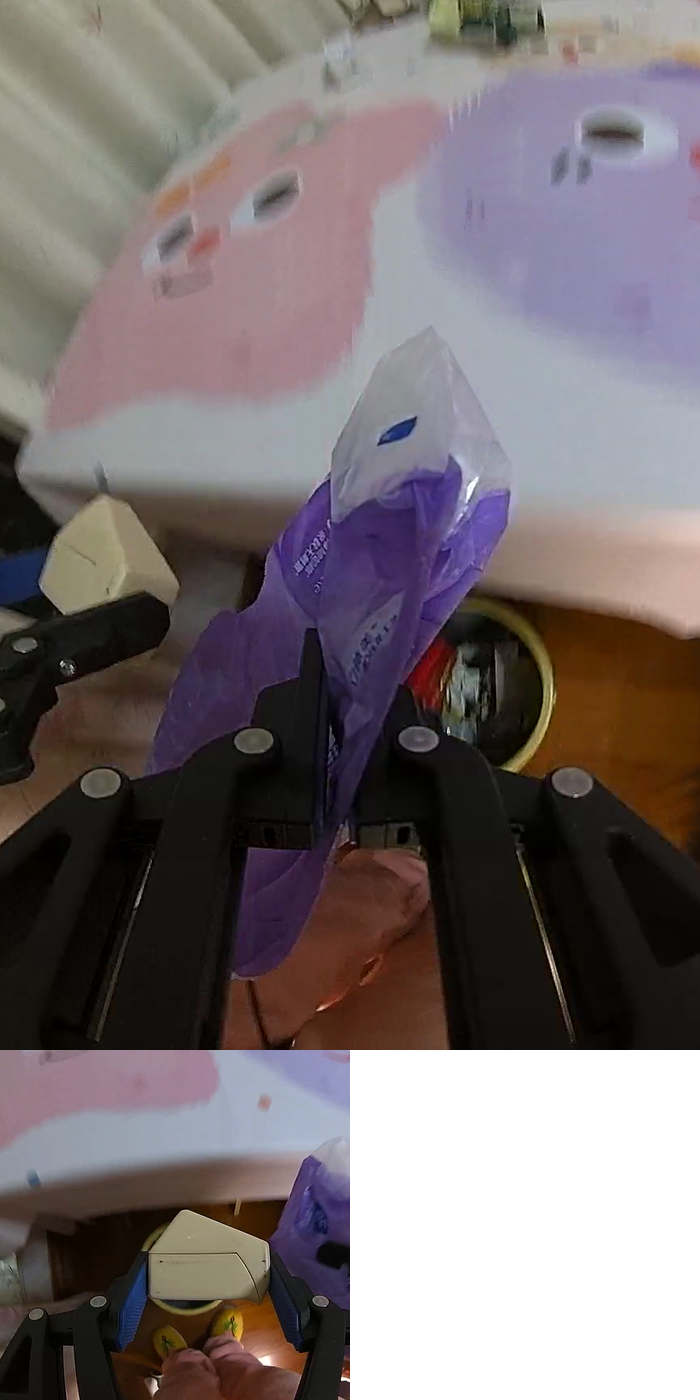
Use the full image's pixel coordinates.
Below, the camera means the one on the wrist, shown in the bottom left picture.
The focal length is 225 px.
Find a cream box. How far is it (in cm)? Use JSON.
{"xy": [210, 1266], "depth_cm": 10.2}
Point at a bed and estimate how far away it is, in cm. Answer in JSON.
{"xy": [125, 1156], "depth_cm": 16.0}
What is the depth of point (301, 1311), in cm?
6.8
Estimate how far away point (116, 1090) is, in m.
0.177
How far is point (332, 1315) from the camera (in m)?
0.063
